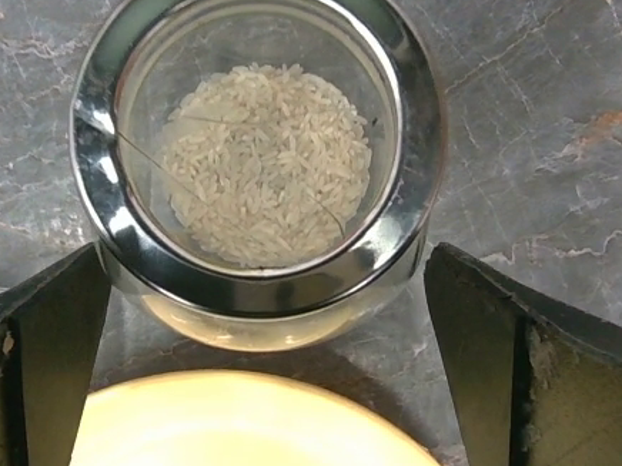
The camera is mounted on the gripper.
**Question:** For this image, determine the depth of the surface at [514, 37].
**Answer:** 20.7 cm.

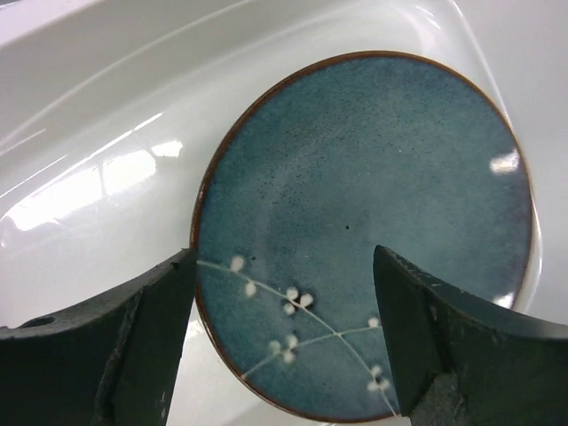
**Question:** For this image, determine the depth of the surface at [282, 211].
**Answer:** 18.8 cm.

